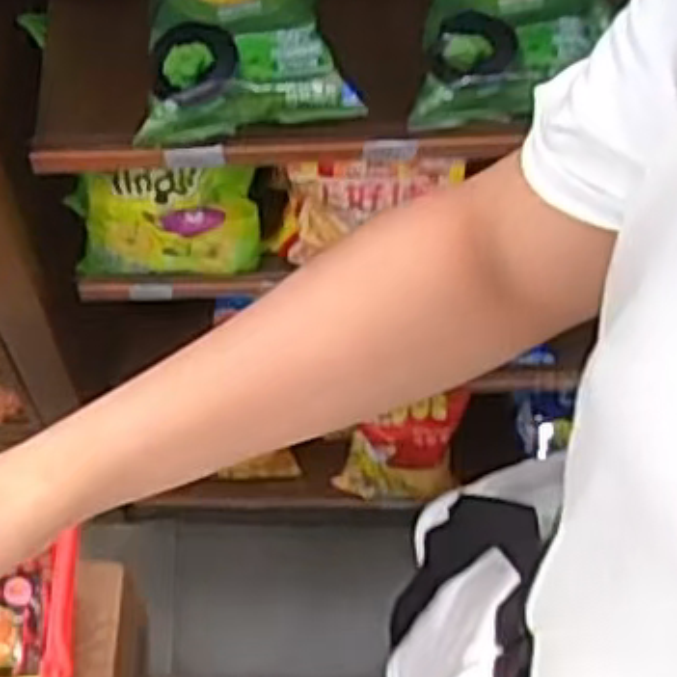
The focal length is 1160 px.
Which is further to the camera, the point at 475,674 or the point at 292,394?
the point at 475,674

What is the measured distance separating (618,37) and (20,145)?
33.02 inches

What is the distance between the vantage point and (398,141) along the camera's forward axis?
0.91 meters

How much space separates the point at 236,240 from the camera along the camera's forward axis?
41.34 inches

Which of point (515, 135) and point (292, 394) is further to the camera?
point (515, 135)

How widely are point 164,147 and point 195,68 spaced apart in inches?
2.65

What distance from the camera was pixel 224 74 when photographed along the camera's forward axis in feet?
2.76

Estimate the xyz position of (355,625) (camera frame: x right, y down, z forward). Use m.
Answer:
(0.021, 0.416, 1.747)

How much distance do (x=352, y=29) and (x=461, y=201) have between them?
467mm

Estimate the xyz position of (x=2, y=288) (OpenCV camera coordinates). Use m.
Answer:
(-0.282, -0.042, 0.953)

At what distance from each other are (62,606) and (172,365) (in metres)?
0.31

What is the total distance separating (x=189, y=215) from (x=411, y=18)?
0.25 metres

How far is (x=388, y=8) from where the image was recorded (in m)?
0.95

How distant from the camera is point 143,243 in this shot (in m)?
1.03

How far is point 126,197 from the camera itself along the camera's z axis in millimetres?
1004

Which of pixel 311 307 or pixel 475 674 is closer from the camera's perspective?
pixel 311 307

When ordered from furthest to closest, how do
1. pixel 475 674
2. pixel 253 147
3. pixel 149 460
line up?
1. pixel 253 147
2. pixel 475 674
3. pixel 149 460

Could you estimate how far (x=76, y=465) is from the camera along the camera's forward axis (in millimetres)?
467

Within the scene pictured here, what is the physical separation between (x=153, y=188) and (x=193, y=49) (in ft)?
0.55

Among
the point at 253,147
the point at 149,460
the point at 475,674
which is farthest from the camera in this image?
the point at 253,147

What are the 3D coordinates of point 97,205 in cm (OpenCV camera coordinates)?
(-21.7, -12.0, 102.6)

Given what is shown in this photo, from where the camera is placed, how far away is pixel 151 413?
0.48 meters

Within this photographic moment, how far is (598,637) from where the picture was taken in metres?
0.41
